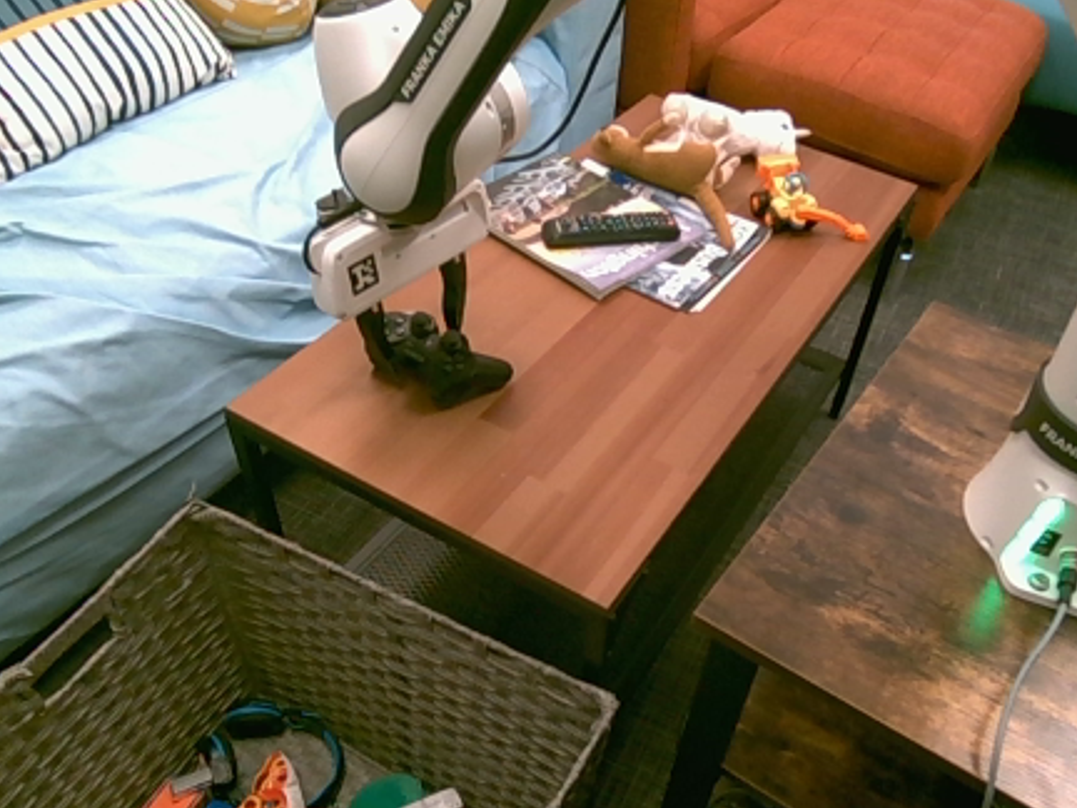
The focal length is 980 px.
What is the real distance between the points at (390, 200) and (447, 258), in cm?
23.2
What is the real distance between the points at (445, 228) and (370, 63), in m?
0.19
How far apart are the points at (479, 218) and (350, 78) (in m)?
0.21
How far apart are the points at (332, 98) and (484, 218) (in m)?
0.21
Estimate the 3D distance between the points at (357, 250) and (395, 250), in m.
0.04
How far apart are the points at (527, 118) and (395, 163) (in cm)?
15.1
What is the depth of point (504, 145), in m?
0.79
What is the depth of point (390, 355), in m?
0.97
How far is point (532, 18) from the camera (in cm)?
63.0
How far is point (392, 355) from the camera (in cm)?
97.2
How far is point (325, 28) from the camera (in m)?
0.77
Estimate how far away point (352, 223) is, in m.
0.87
